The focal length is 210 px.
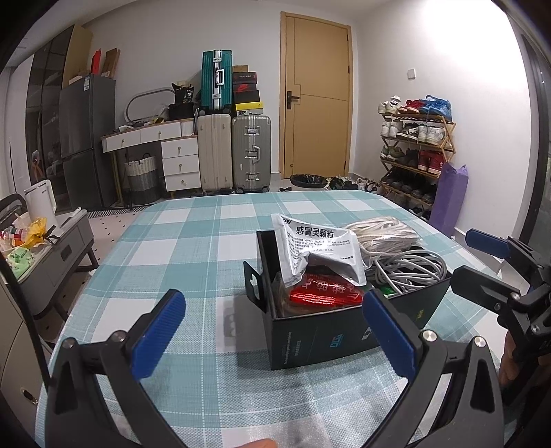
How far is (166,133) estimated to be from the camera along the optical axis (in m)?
1.539

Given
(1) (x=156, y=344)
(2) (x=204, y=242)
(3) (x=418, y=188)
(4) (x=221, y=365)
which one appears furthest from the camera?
(3) (x=418, y=188)

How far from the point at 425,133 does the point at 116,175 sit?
2.716 metres

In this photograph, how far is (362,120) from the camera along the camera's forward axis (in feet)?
7.177

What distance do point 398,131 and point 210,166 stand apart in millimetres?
1632

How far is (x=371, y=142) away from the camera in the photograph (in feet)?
6.930

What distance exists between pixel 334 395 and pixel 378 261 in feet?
0.413

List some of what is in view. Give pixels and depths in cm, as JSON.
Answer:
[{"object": "box", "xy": [348, 331], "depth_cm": 13.9}]

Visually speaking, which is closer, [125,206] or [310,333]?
[310,333]

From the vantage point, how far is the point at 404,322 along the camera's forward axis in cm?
7.0

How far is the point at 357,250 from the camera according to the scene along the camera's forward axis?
17.3 cm

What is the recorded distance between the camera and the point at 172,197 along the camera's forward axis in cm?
185.1

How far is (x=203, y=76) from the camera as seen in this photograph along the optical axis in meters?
1.408

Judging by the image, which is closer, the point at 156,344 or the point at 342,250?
the point at 156,344

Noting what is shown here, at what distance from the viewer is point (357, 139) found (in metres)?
2.376

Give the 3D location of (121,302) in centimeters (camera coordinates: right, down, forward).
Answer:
(-19.0, 9.1, 20.0)

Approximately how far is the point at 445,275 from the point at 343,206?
0.369 metres

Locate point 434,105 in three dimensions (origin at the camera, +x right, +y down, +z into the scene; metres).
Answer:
(1.122, -0.864, 0.971)
